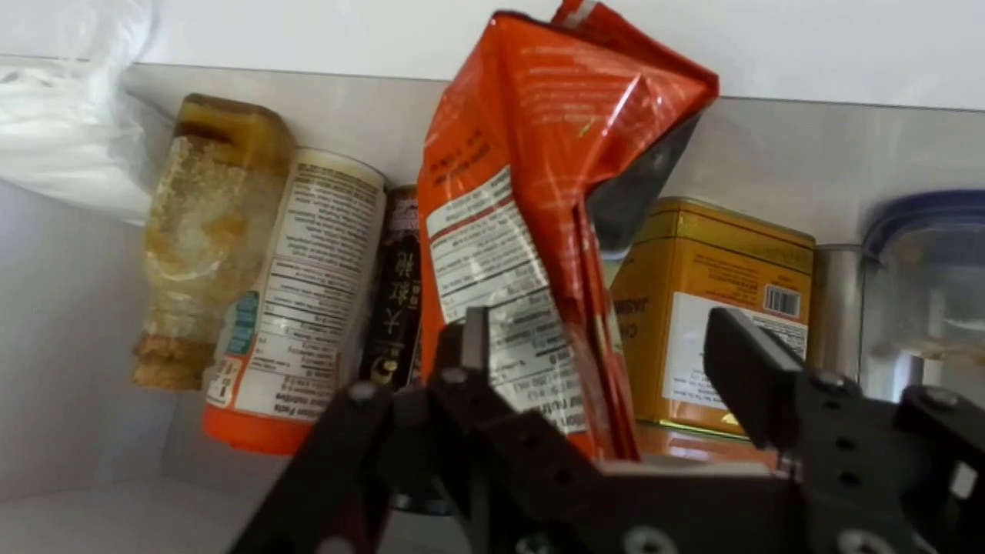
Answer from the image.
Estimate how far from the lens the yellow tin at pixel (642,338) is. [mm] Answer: 234 mm.
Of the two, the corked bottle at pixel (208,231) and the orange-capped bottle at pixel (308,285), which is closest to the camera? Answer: The corked bottle.
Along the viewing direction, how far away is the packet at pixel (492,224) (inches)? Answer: 6.4 in.
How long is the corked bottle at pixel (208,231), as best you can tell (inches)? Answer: 4.8 in.
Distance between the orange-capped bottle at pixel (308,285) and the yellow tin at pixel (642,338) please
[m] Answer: 0.156 m.
